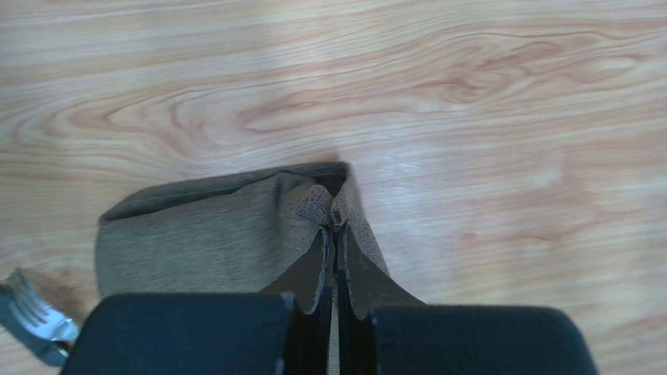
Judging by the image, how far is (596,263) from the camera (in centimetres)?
24.9

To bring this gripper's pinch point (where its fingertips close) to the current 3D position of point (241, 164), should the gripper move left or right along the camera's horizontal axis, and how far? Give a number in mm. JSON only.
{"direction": "left", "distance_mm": 61}

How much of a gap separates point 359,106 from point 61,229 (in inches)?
8.27

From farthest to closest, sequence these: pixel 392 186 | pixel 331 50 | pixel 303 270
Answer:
pixel 392 186 → pixel 331 50 → pixel 303 270

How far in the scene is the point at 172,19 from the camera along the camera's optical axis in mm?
197

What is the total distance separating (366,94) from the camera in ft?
0.698

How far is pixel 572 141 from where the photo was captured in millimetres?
228

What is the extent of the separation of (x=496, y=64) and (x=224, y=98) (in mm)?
173

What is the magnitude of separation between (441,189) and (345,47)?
11.1 centimetres

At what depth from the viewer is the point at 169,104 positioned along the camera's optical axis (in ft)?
0.678

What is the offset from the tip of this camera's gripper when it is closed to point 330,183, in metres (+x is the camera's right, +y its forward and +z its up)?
(-0.005, 0.069, 0.024)

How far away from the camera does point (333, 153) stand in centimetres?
21.9

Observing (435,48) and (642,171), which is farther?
(642,171)

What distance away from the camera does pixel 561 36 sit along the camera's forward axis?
21.3 cm

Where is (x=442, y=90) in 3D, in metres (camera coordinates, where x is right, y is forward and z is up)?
(0.066, 0.215, 0.064)

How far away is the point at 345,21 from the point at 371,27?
0.053 feet

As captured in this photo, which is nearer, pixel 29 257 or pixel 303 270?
pixel 303 270

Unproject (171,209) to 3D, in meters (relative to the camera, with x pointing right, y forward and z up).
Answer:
(-0.107, 0.216, -0.012)

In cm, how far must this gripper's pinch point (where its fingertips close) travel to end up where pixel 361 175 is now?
8.2

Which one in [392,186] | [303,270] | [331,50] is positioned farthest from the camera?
[392,186]

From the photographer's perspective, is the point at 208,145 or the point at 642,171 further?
the point at 642,171

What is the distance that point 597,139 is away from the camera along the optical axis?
0.228 metres

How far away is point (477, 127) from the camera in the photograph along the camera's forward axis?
0.727ft

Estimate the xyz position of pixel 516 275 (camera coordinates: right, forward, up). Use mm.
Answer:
(131, 246, -62)

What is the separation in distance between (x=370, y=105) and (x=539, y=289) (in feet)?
0.607

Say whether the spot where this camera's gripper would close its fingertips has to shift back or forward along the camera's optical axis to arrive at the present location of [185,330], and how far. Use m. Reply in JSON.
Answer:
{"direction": "back", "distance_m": 0.118}

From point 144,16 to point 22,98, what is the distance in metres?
0.089
